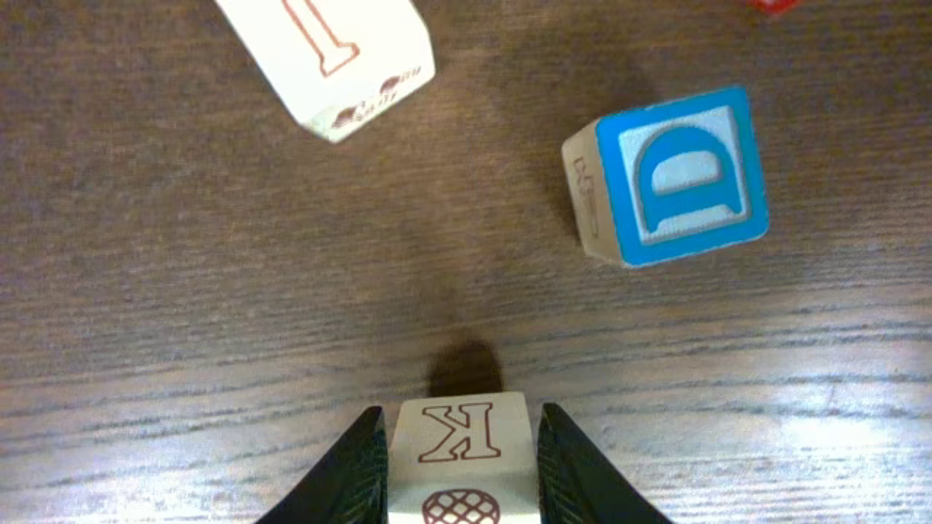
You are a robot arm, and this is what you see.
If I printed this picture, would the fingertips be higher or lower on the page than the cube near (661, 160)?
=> Lower.
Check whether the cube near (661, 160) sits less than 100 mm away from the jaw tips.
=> Yes.
